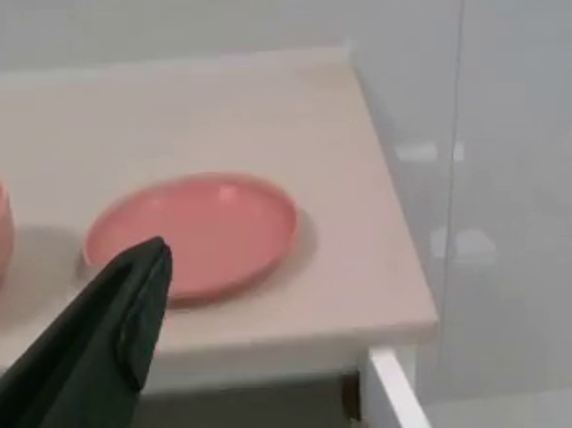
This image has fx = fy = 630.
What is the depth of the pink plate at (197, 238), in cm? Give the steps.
True size ≈ 15.8 cm
Opposite edges: (87, 238), (291, 238)
Apparent size = 291 - 87 = 204 px
Distance = focal length · true size / apparent size = 630 · 15.8 / 204 = 48.8 cm
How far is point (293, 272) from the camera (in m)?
0.476
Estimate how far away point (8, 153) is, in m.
0.595
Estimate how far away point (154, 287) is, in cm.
10.9
